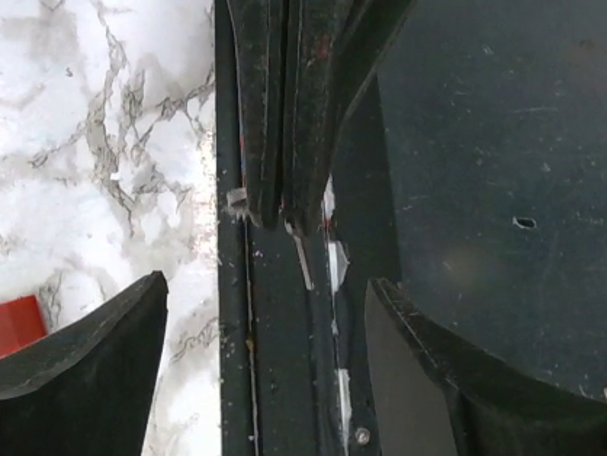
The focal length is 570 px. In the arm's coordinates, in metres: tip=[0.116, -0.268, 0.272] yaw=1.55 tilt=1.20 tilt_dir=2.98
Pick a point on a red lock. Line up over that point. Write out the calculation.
Red lock: at (13, 324)
Where the gripper would land: (159, 358)
Error right in the picture ≈ -0.089 m
Error up in the picture ≈ 0.016 m
Picture right, in the arm's axes = (cos(yaw), sin(yaw)) = (cos(1.55), sin(1.55)) = (0.021, 1.000)
Picture up, in the arm's axes = (-sin(yaw), cos(yaw)) = (-1.000, 0.021)
Move = error right * picture right + error up * picture up = -0.089 * (0.021, 1.000) + 0.016 * (-1.000, 0.021) = (-0.018, -0.089) m
New position = tip + move = (0.116, -0.268) + (-0.018, -0.089) = (0.098, -0.357) m
Length of the move = sqrt((-0.018)^2 + (-0.089)^2) = 0.091 m
Lined up already (within 0.02 m)? 0.091 >= 0.02, so no
